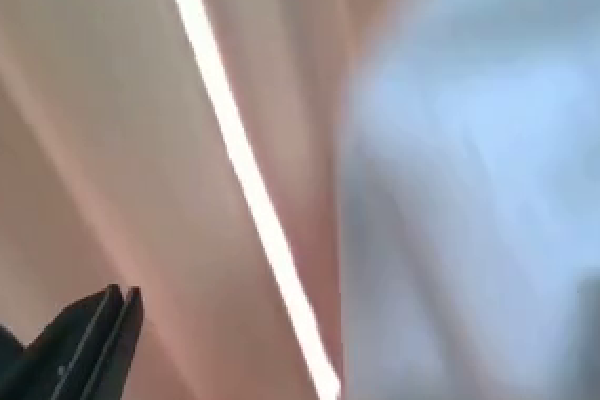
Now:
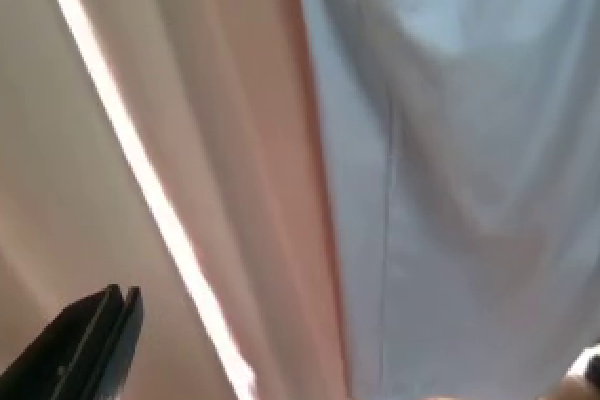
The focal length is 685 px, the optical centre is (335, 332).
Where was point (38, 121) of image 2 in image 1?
[136, 109]
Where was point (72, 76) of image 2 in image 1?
[175, 64]
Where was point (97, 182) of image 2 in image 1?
[193, 175]
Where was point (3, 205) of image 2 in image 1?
[93, 193]
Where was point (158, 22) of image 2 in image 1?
[274, 7]
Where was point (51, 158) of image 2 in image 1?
[146, 149]
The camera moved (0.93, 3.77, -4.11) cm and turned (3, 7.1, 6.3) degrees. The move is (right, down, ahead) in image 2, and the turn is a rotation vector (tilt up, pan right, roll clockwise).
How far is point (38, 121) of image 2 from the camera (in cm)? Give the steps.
Same point in image 1: (136, 109)
Lens distortion: small
Corrected for the turn = (136, 109) rotated by (-3, -7.1, -6.3) degrees = (21, 167)
Parallax in y = 167 - 121 = 46 px
Pixels from centre = 167 - 332 = -165 px
Depth = (focal length · move down - pixels from centre · move ahead) / parallax = (685 · 3.77 - (-165) · (-4.11)) / 46 = (2582.45 - 678.15) / 46 = 1904.3 / 46 = 41.4 cm
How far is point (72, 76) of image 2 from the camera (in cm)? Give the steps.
Same point in image 1: (175, 64)
Lens distortion: small
Corrected for the turn = (175, 64) rotated by (-3, -7.1, -6.3) degrees = (59, 119)
Parallax in y = 119 - 76 = 43 px
Pixels from centre = 119 - 332 = -213 px
Depth = (focal length · move down - pixels from centre · move ahead) / parallax = (685 · 3.77 - (-213) · (-4.11)) / 43 = (2582.45 - 875.43) / 43 = 1707.02 / 43 = 39.7 cm
